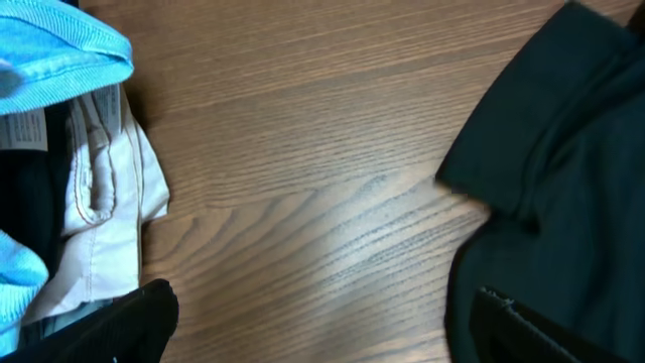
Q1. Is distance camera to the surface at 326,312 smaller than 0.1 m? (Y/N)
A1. N

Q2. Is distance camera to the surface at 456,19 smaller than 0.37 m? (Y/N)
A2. Y

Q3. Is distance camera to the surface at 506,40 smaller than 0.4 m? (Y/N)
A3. Y

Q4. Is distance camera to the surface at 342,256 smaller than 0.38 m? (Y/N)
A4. Y

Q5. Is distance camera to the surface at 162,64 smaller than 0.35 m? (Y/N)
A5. Y

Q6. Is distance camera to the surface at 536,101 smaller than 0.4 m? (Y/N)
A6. Y

